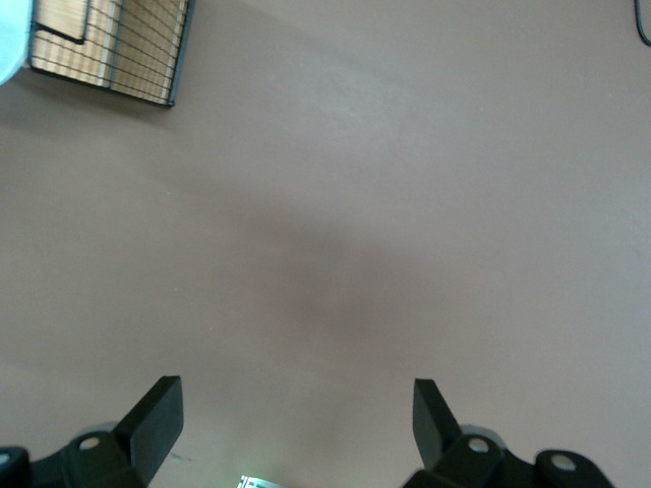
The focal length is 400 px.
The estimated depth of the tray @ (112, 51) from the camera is 36.1 cm.
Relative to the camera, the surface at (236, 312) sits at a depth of 57.8 cm.
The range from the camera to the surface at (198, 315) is 58.1 cm.
